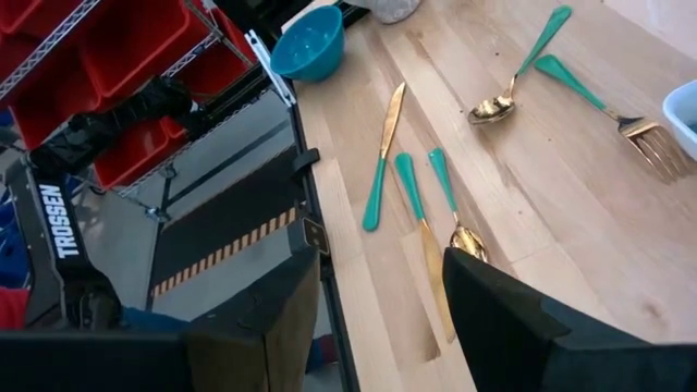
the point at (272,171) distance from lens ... 81 inches.
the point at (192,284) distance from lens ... 78 inches.
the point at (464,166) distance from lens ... 16 inches.
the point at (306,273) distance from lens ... 3 inches.
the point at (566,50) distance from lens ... 16 inches.
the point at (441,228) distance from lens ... 15 inches.
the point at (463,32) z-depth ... 20 inches.
